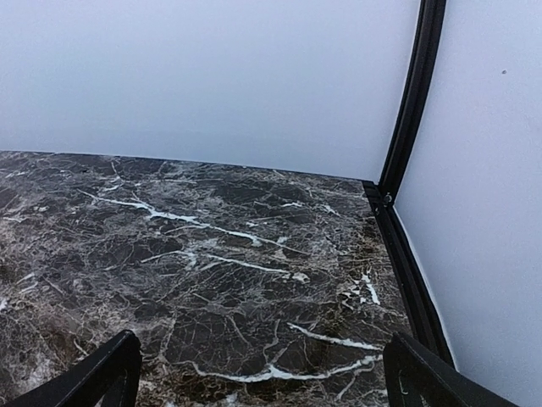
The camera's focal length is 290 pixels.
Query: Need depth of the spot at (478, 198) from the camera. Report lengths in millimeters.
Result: 250 millimeters
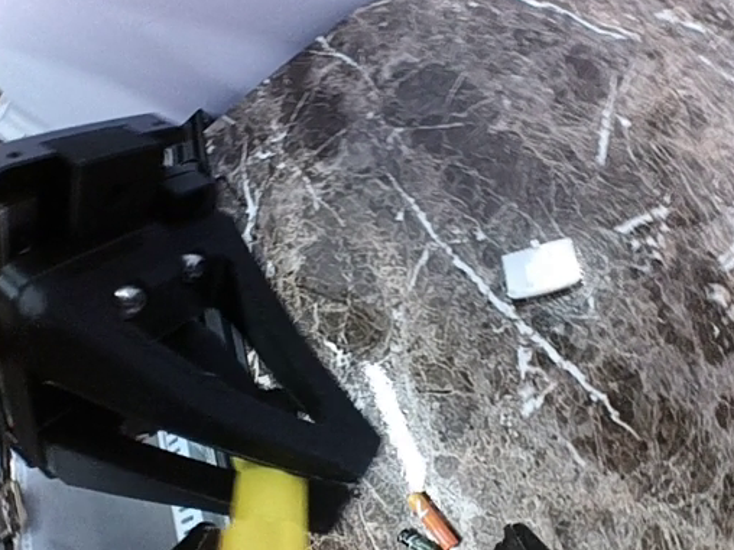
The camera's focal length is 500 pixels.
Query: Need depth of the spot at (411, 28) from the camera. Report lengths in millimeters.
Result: 477 millimeters
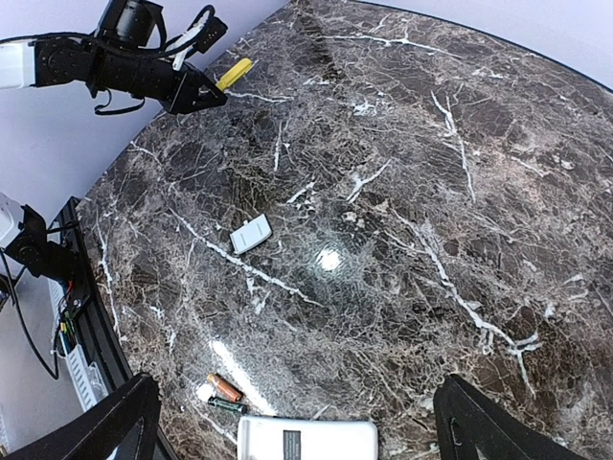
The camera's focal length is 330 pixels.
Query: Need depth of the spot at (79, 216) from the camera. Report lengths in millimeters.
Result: 574 millimeters
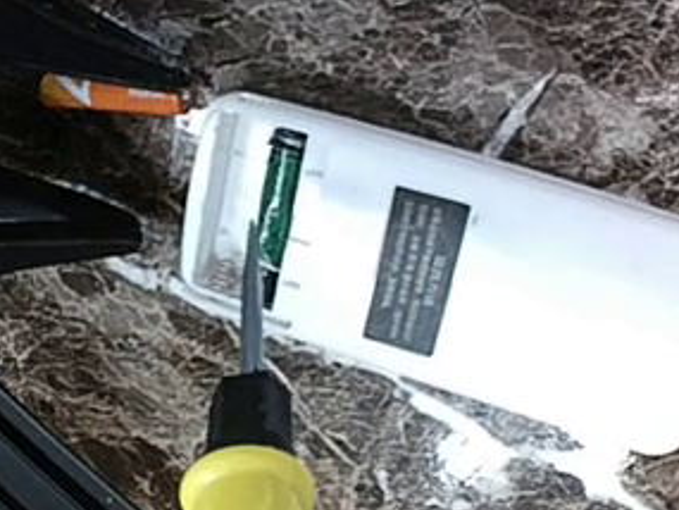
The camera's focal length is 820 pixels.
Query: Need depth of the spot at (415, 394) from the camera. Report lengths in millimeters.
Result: 210 millimeters
